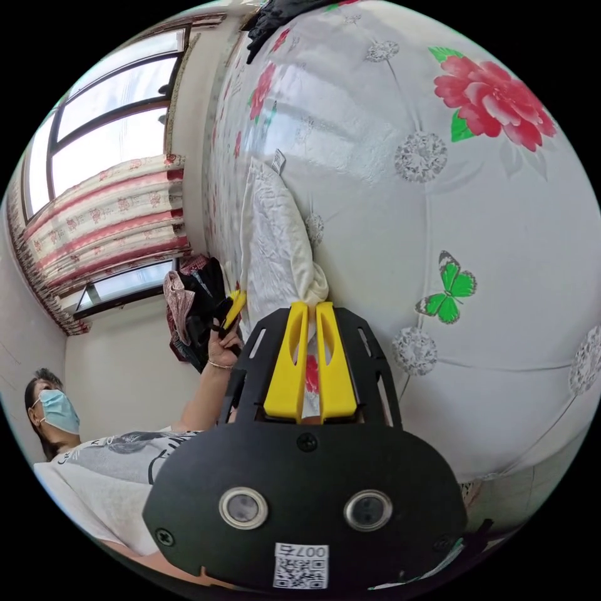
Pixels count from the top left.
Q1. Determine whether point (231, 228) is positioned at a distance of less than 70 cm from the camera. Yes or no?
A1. yes

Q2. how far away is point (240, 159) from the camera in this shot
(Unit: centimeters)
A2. 35.5 cm

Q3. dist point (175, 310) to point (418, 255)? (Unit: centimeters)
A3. 92.7 cm

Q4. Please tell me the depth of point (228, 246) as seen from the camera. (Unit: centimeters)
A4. 70.4 cm

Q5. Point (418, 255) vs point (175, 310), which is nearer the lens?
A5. point (418, 255)

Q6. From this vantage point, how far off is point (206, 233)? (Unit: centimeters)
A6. 169.8 cm

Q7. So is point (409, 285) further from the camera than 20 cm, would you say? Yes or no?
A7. no

